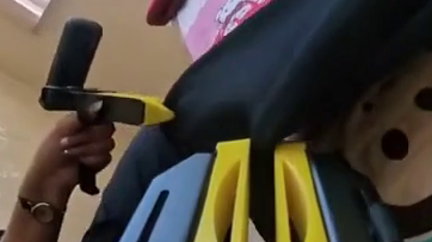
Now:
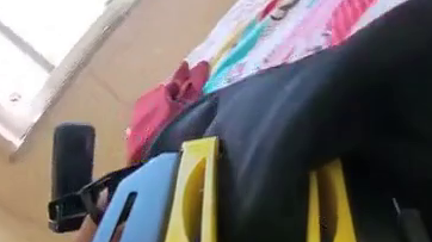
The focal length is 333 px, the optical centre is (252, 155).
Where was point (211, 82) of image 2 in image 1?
out of view
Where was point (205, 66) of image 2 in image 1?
out of view
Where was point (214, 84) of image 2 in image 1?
out of view
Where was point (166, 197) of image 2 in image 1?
moved
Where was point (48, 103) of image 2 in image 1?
out of view
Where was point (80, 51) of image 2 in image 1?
out of view
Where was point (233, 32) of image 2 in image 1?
out of view
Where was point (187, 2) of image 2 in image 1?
out of view
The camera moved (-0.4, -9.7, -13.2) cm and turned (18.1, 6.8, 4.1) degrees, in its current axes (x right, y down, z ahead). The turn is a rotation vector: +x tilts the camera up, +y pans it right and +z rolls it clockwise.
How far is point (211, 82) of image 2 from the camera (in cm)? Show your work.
Match in image 1: out of view, so can't triangulate
Depth by eye: about 86.8 cm
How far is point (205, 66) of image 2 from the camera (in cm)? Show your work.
Match in image 1: out of view, so can't triangulate
Depth by eye: about 93.3 cm
